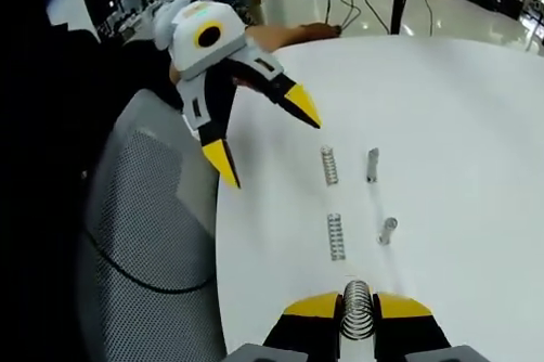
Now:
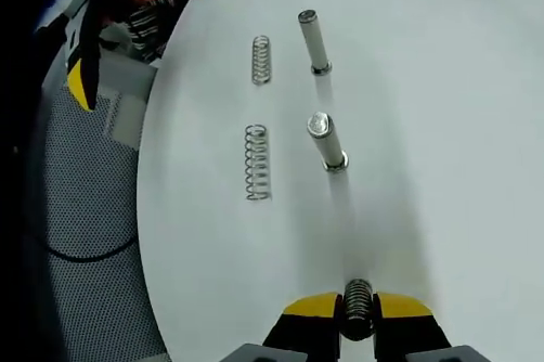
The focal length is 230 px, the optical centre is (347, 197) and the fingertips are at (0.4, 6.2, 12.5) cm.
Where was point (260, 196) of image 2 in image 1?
[339, 258]
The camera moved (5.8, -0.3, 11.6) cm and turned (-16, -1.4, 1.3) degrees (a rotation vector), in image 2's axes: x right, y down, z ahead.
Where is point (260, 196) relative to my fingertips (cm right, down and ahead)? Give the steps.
In image 1: (339, 258)
Lens distortion: small
Corrected for the turn = (339, 258) rotated by (16, 1.4, -1.3) degrees = (345, 192)
Disparity in x = 345 - 260 = 85 px
Pixels from centre = 345 - 347 = -2 px
Depth = (focal length * move right - pixels from centre * move ahead) / disparity = (230 * 5.8 - (-2) * 11.6) / 85 = (1334 - (-23.2)) / 85 = 1357.2 / 85 = 16.0 cm
Right of the camera: about -6.4 cm
Down from the camera: about -0.1 cm
Offset = (right, down, depth) - fingertips = (-6.4, -0.1, 16.0) - (0.4, 6.2, 12.5) = (-6.8, -6.3, 3.5) cm
If I closed now, would that point be between the fingertips? no
